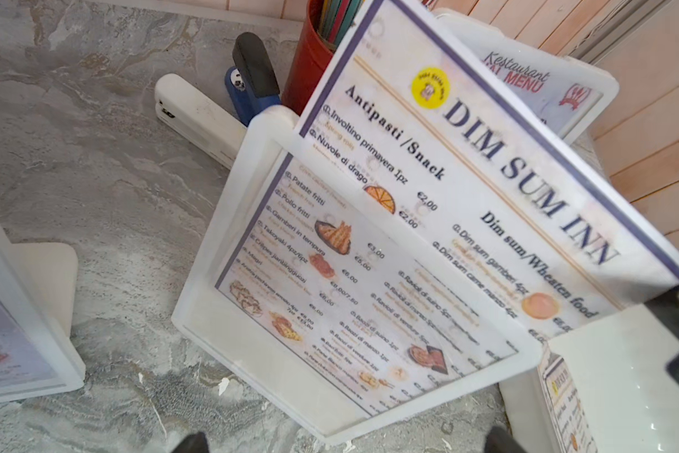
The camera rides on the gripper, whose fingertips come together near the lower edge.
planar end effector move to the menu @ (x=455, y=193): right 4.3 cm, then up 3.5 cm
forward distance from the jaw tips along the approach axis to the menu @ (x=455, y=193): 7.5 cm
